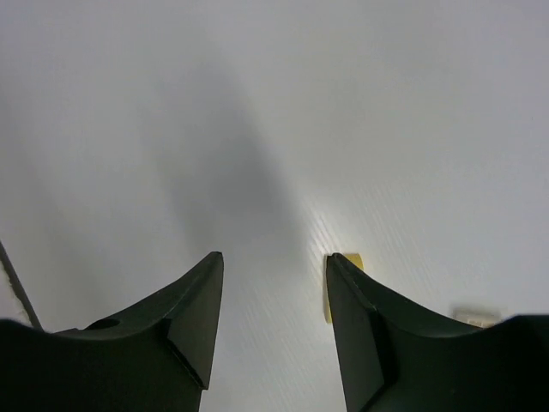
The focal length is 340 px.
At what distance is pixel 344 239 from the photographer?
1.023ft

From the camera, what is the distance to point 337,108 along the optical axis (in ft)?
1.026

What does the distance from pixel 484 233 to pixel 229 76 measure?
0.912 feet

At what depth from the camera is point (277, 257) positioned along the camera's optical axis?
12.28 inches

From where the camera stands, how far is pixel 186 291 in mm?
98

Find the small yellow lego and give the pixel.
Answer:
(353, 260)

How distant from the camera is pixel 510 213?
31.1 centimetres

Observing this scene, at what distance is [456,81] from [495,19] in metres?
0.069

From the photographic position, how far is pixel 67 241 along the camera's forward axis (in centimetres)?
31.2

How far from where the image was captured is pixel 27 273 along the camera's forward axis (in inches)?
12.29

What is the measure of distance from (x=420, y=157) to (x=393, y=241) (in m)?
0.082

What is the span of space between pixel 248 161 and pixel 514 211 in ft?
0.825

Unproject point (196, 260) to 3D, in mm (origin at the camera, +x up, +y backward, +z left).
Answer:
(-47, -312, 78)

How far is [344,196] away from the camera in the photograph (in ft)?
1.024

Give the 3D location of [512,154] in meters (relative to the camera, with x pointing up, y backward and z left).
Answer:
(0.052, -0.311, -0.216)
